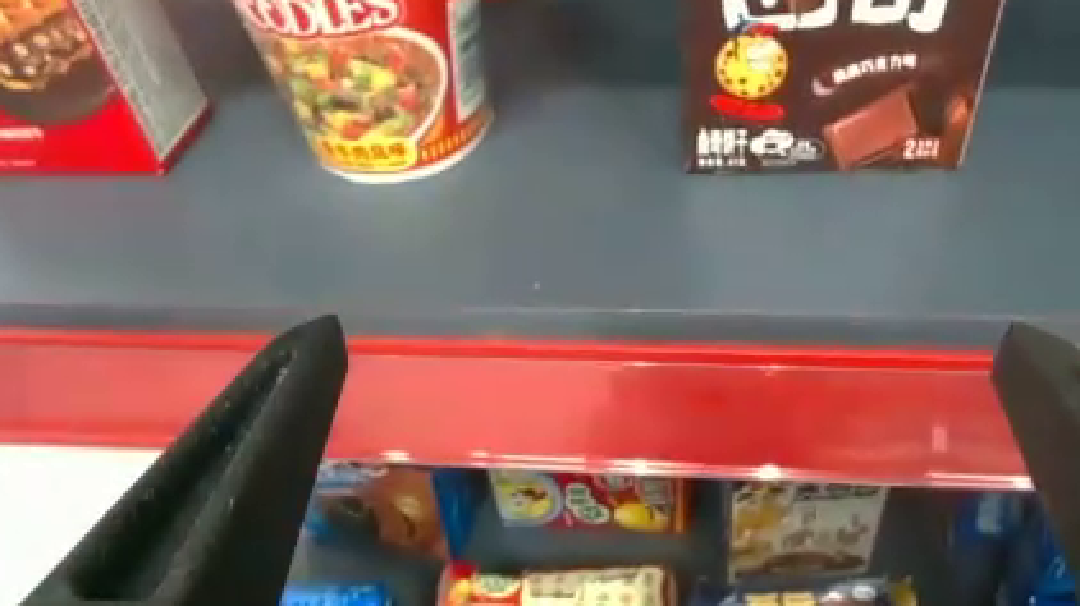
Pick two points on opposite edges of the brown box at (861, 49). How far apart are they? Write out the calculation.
Physical size ~ 8.2 cm
Edges: (684, 49), (991, 49)
Size in the image = 991 - 684 = 307 px
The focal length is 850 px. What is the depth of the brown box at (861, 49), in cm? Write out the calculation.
Distance = focal length * physical size / size in the image = 850 * 8.2 / 307 = 22.7 cm
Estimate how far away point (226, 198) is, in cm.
27.6
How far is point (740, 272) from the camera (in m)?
0.23
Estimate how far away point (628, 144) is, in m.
0.28
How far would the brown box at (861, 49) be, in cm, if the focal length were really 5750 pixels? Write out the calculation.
Distance = focal length * physical size / size in the image = 5750 * 8.2 / 307 = 153.6 cm
